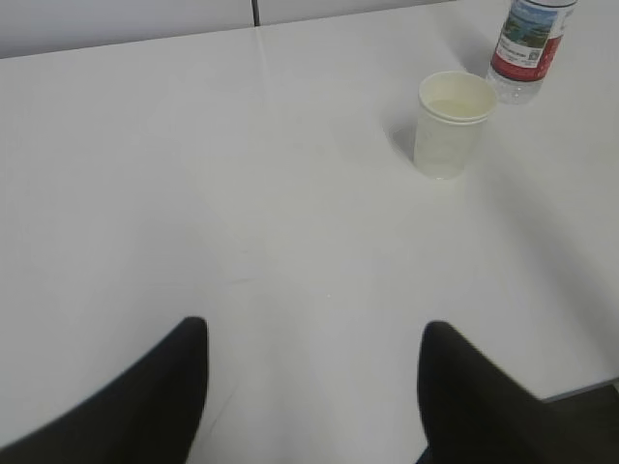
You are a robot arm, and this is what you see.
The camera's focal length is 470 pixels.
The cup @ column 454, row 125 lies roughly 35 centimetres from the fingertips.
